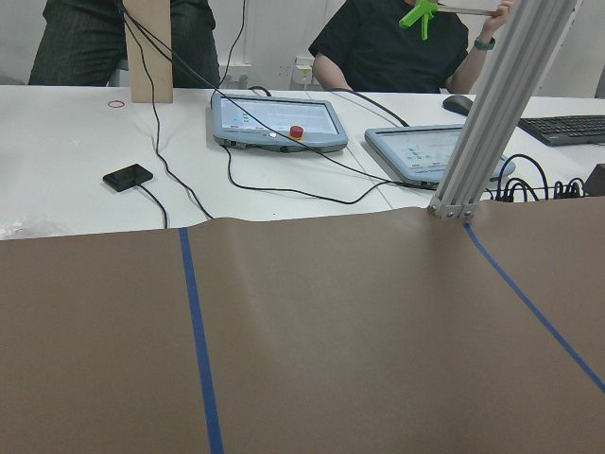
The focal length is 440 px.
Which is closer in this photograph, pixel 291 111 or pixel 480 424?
pixel 480 424

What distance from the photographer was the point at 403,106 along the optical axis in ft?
4.128

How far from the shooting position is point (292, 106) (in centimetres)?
107.2

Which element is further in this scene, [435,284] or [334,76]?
[334,76]

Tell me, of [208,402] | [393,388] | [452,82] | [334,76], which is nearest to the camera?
[208,402]

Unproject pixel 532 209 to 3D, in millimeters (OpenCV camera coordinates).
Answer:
(377, -32, 718)

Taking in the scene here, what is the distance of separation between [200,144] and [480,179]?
1.871 feet

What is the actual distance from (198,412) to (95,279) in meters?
0.194

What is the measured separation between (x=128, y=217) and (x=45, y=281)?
0.270m

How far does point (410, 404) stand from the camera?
0.414m

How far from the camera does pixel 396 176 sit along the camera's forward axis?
0.942 meters

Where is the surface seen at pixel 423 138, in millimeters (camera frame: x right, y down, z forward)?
(288, -216, 1049)

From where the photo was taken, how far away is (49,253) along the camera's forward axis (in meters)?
0.491

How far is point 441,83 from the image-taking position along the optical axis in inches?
65.79

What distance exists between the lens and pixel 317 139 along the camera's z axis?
3.139 feet

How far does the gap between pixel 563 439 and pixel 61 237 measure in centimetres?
56.8

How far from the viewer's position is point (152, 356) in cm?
41.3

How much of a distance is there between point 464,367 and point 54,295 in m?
0.429

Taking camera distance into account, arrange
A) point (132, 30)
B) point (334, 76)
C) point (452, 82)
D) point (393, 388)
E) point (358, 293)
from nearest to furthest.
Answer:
point (393, 388)
point (358, 293)
point (132, 30)
point (334, 76)
point (452, 82)

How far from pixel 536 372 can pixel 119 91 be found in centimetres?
103.8

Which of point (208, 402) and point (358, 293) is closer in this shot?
point (208, 402)

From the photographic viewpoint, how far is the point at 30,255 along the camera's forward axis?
1.593 ft

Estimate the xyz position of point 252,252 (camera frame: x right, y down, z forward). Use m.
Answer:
(-0.061, 0.029, 0.542)
